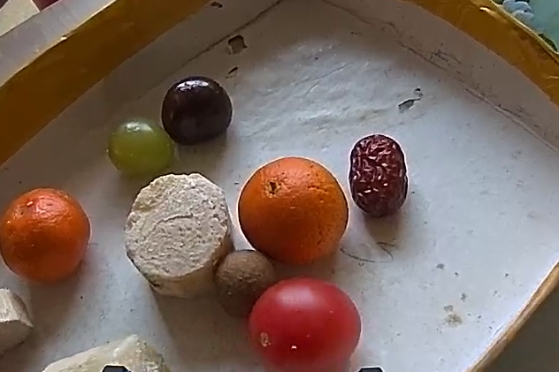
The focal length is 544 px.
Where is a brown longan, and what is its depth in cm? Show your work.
Pixel: (244, 282)
Opposite edges: (221, 303), (262, 256)
Apparent size = √((262 − 221)² + (303 − 256)²) = 62 px
True size ≈ 2.0 cm
Depth = focal length × true size ÷ apparent size = 544 × 2.0 ÷ 62 = 17.5 cm
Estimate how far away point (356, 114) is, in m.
0.21
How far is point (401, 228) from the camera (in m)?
0.18
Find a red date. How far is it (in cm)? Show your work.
Pixel: (376, 175)
Opposite edges: (349, 178), (407, 173)
Apparent size = √((407 − 349)² + (178 − 173)²) = 58 px
True size ≈ 2.0 cm
Depth = focal length × true size ÷ apparent size = 544 × 2.0 ÷ 58 = 18.8 cm
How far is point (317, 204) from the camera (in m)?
0.17
